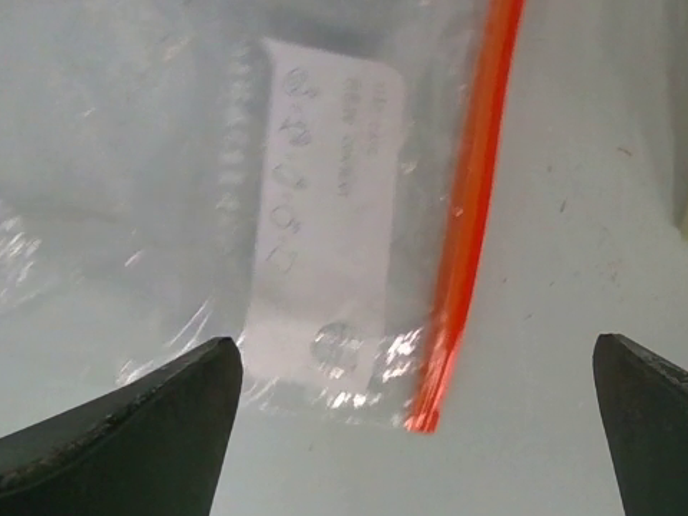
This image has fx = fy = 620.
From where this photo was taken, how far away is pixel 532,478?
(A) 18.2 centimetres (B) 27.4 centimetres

(B) 27.4 centimetres

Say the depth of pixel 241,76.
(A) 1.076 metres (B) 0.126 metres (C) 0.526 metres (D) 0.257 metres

(D) 0.257 metres

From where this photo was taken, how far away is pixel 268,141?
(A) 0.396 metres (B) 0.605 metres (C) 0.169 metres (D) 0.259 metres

(D) 0.259 metres

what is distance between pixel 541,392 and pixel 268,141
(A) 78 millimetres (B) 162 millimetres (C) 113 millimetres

(B) 162 millimetres

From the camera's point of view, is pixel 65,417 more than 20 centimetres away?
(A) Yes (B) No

(B) No

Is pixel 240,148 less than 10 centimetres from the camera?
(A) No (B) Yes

(A) No

